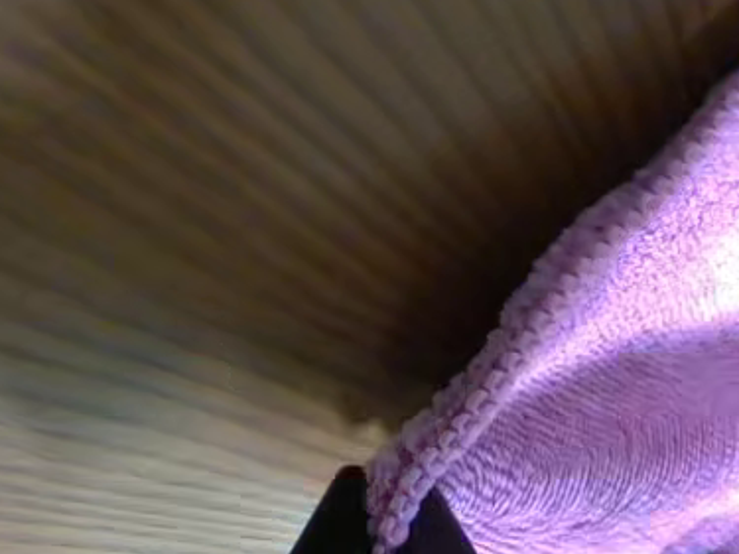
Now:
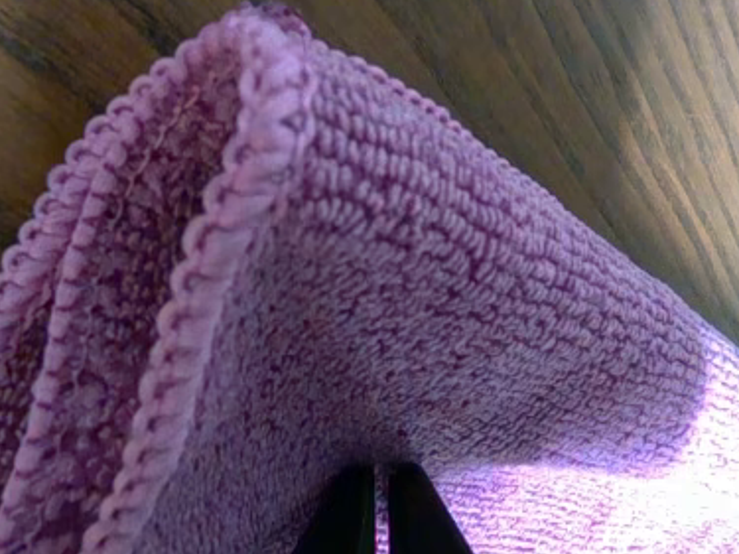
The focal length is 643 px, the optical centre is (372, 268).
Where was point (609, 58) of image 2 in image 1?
out of view
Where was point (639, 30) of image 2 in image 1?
out of view
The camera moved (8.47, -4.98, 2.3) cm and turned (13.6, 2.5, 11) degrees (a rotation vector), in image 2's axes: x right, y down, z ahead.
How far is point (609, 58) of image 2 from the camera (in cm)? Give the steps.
In image 1: out of view, so can't triangulate
Estimated depth ≈ 10.7 cm
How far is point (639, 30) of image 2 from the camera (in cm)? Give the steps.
In image 1: out of view, so can't triangulate
Estimated depth ≈ 10.8 cm
